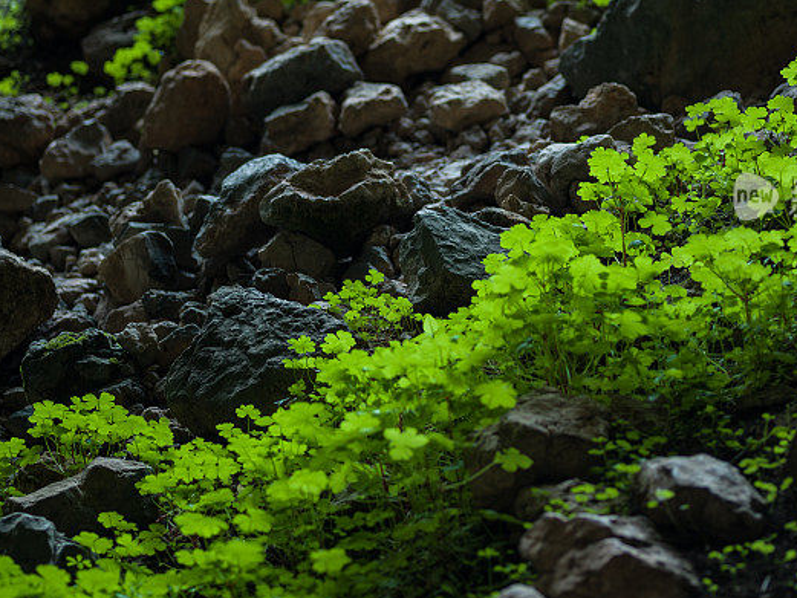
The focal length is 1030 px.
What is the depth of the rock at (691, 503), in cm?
309.0
